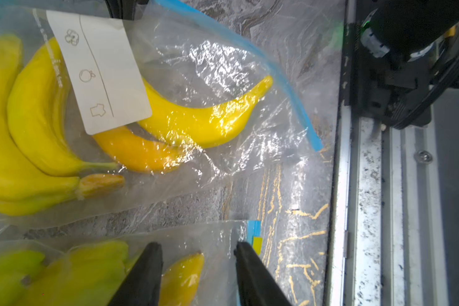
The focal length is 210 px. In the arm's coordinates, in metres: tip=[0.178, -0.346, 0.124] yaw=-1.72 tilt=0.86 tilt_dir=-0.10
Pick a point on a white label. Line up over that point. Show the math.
White label: pixel (102, 72)
Going straight down, the gripper lands at: (206, 241)
Gap right in the picture ≈ -0.066 m
Gap up in the picture ≈ 0.101 m
Picture right, in the arm's axes = (cos(yaw), sin(yaw)) = (cos(-1.72), sin(-1.72)) = (-0.149, -0.989)
Picture up, in the arm's axes = (-sin(yaw), cos(yaw)) = (0.989, -0.149)
Move = gap right × picture right + gap up × picture up = -0.066 × (-0.149, -0.989) + 0.101 × (0.989, -0.149) = (0.110, 0.050) m
New position = tip + move = (0.178, -0.346) + (0.110, 0.050) = (0.288, -0.296) m
Distance to move = √(0.110² + 0.050²) = 0.121 m
Already lined up (within 0.02 m)? 0.121 ≥ 0.02, so no
